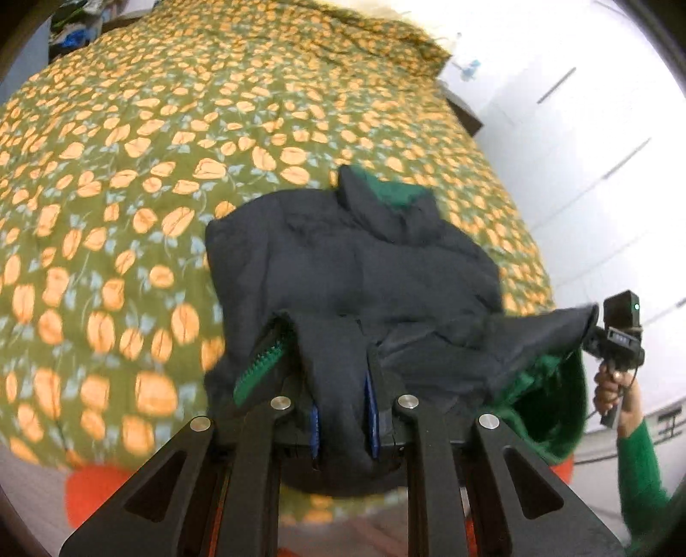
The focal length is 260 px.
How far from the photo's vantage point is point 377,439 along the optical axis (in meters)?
0.07

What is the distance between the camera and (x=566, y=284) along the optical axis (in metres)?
1.07

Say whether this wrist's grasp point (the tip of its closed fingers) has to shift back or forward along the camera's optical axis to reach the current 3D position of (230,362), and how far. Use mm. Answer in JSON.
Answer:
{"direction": "forward", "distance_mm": 98}

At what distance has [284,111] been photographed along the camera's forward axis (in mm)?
456

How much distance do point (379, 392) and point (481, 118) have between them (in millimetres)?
2433

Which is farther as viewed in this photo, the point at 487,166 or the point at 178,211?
the point at 487,166

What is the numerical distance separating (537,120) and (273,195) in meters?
1.97

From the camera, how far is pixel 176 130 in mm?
319

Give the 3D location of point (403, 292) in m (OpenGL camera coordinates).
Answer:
(0.077, -0.010, -0.327)

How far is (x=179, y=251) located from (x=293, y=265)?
0.14 meters

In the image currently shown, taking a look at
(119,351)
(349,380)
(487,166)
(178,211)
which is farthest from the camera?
(487,166)

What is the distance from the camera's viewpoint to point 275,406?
2.89 inches

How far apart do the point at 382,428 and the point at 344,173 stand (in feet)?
1.32

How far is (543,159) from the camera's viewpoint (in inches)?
47.16

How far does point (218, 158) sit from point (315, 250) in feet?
0.70

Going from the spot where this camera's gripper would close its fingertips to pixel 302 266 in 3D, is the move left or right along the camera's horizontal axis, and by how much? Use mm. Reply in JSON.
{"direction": "left", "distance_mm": 42}

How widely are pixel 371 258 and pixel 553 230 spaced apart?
148.3 cm

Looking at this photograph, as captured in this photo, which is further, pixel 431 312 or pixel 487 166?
pixel 487 166

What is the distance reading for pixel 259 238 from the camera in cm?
28.8

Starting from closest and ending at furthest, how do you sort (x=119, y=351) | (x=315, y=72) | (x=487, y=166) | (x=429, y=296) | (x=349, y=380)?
(x=349, y=380) → (x=119, y=351) → (x=429, y=296) → (x=315, y=72) → (x=487, y=166)

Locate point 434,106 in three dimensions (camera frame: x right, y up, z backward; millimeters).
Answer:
(427, 820, -960)

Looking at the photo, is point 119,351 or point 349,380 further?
point 119,351

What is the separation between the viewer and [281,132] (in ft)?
1.39

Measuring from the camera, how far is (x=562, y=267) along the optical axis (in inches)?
43.31

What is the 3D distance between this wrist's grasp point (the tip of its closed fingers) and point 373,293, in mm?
186

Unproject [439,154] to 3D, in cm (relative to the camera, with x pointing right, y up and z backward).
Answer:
(28.7, 38.2, -67.5)

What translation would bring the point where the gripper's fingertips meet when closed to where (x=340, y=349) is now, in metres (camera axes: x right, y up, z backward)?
(0.000, 0.011, 0.034)
